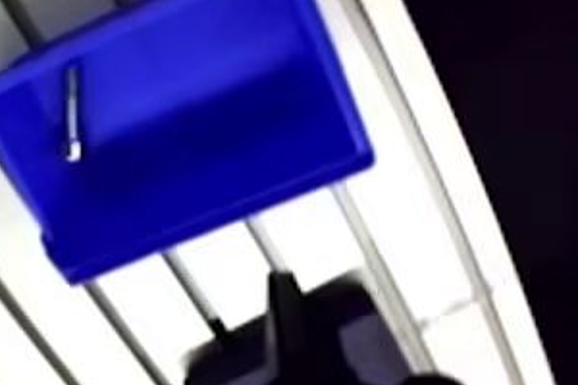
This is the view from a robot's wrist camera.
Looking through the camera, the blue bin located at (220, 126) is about 37.9 cm away.
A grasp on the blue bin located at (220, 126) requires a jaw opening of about 10.2 cm.
